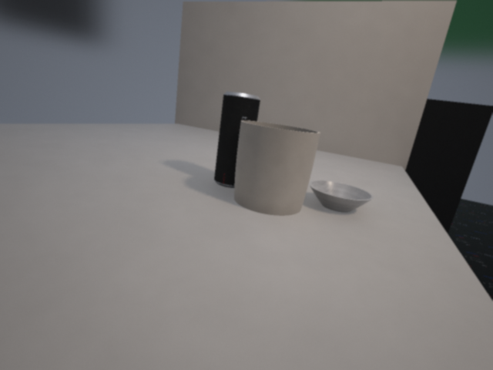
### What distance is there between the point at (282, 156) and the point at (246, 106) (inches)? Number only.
4

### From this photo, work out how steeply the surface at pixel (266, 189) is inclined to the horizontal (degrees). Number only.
87

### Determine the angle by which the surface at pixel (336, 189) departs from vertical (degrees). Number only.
42

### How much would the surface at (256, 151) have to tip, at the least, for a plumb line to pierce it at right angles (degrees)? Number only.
89

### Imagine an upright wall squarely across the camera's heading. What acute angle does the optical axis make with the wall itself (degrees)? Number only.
74

